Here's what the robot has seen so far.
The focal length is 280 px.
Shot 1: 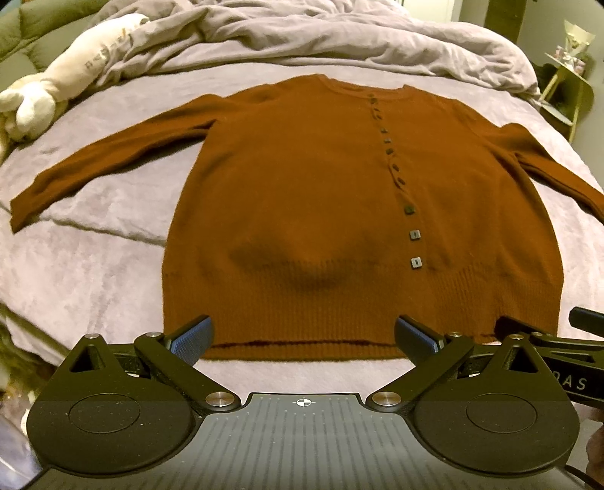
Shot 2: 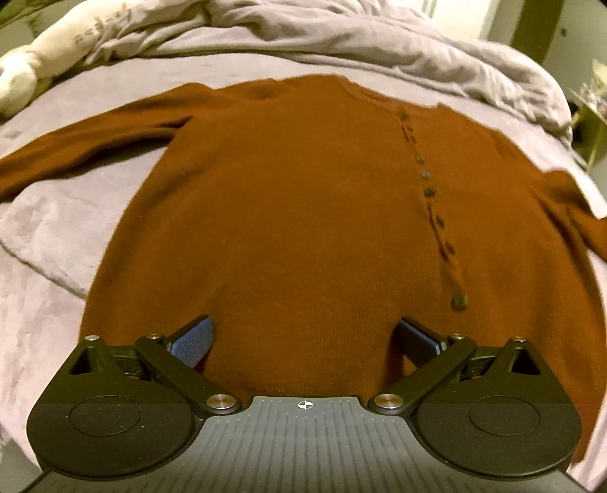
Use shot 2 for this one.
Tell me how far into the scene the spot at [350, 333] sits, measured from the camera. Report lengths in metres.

0.142

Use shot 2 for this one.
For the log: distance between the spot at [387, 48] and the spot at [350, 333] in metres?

0.605

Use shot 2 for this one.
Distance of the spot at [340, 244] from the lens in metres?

0.181

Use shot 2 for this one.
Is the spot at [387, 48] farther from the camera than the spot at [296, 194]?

yes

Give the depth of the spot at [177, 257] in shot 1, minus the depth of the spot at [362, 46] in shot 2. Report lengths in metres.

-0.245

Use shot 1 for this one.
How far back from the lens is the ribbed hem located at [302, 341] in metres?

0.206

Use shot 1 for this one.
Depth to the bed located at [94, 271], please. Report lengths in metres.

0.239

